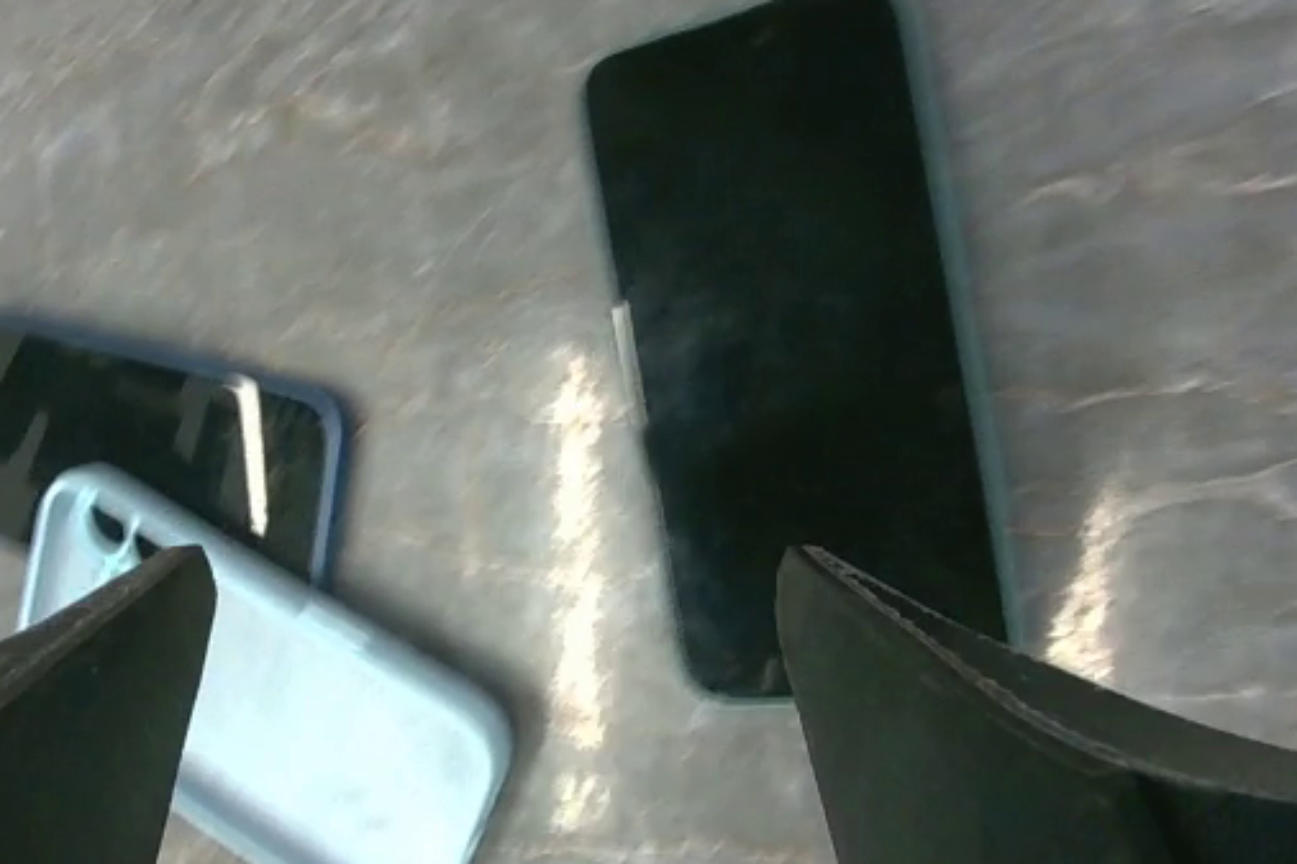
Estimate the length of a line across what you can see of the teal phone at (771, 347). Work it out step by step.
Real size ~ 6.9 cm
Edge pixels: (626, 377), (958, 310)
Apparent size = sqrt((958 - 626)**2 + (377 - 310)**2) = 339 px
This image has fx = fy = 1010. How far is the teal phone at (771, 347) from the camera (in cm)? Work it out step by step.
Depth = focal length * real size / apparent size = 1010 * 6.9 / 339 = 20.6 cm
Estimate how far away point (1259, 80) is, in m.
0.179
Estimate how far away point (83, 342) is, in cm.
29.8
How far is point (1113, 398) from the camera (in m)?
0.191
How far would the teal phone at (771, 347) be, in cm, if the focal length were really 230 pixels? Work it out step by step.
Depth = focal length * real size / apparent size = 230 * 6.9 / 339 = 4.7 cm
